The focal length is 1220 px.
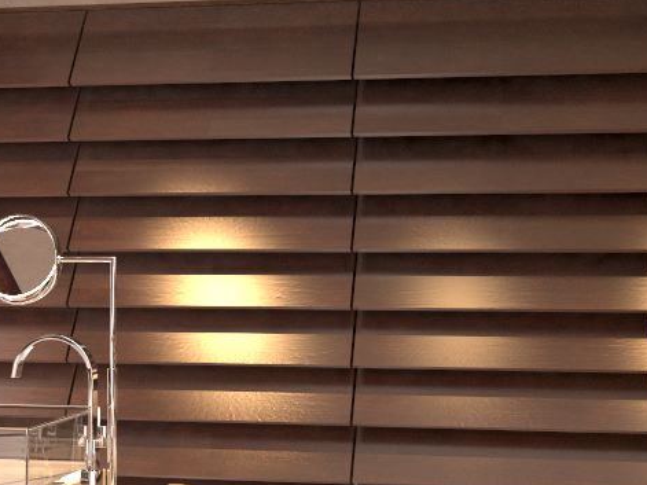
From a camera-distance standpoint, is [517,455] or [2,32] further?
[2,32]

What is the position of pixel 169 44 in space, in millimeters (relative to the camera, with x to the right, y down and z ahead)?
(-529, -680, 4189)

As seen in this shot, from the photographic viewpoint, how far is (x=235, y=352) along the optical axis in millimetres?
4067

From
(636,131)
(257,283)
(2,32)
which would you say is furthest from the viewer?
(2,32)

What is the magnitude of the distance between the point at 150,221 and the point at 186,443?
0.76 m

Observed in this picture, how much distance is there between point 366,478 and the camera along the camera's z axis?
396 cm

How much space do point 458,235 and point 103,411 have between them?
1336 millimetres

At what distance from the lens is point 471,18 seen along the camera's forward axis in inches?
159

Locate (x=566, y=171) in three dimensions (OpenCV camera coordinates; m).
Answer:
(0.78, -0.23, 3.89)

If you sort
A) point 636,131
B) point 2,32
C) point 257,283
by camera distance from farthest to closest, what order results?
1. point 2,32
2. point 257,283
3. point 636,131

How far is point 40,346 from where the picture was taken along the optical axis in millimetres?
4198

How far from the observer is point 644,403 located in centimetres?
385

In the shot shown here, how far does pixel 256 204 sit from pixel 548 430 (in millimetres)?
1221

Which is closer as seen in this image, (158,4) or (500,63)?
(500,63)

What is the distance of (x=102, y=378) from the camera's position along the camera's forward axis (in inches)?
165

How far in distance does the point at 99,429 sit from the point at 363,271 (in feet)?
6.17

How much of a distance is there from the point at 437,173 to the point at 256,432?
106 centimetres

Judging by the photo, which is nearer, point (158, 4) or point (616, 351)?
point (616, 351)

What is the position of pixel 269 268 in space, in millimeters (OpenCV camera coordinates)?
(-180, 88, 4104)

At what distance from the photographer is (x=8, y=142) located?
4325 millimetres

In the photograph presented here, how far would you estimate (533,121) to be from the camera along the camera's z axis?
3.90m

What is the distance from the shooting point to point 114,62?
13.7ft

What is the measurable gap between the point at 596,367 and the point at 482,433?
436mm
